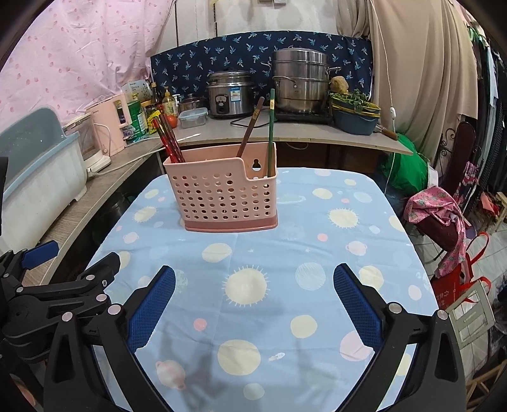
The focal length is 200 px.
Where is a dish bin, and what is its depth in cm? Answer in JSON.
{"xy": [224, 192], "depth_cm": 31.6}
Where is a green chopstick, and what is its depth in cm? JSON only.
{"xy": [272, 98], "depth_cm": 28.8}
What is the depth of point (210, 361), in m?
0.19
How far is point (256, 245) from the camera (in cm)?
33.6
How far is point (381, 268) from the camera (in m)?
0.27
